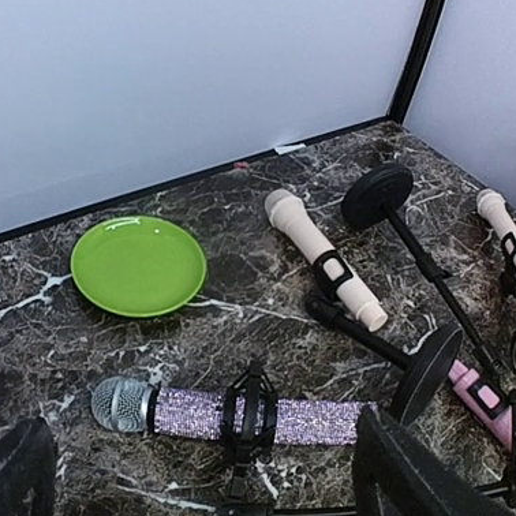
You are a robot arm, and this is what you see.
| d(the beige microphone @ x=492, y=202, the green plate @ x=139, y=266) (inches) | 22.0 |
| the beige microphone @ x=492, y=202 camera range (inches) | 25.5 |
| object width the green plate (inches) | 5.9 |
